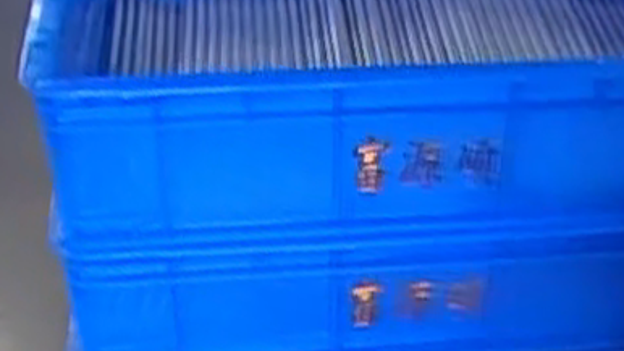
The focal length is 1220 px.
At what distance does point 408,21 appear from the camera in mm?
839

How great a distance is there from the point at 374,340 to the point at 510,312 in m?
0.082

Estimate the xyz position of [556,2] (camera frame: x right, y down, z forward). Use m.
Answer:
(0.163, -0.115, 0.802)

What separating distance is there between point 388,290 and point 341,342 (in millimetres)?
47

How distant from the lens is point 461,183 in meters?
0.659

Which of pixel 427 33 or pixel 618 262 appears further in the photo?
pixel 427 33

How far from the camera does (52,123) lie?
1.969ft

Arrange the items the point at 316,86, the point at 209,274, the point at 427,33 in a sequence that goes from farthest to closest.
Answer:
the point at 427,33
the point at 209,274
the point at 316,86

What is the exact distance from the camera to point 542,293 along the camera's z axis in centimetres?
70.5

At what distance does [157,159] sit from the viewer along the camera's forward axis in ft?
2.055

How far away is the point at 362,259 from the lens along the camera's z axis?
2.242 ft

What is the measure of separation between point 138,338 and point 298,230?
0.116 meters

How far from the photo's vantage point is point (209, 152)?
627mm

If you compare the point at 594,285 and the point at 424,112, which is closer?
the point at 424,112

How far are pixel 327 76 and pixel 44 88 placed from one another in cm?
13.3

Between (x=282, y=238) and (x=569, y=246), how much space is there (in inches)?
6.37

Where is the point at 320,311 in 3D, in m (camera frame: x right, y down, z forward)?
(0.005, 0.079, 0.712)

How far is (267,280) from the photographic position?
68.7 cm

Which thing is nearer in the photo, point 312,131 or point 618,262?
point 312,131

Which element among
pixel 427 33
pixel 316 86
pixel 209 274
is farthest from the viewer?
pixel 427 33

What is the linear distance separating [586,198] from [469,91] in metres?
0.100

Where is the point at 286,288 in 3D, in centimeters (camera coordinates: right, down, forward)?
(-1.4, 6.4, 69.4)

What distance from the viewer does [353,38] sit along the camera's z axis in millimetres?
851
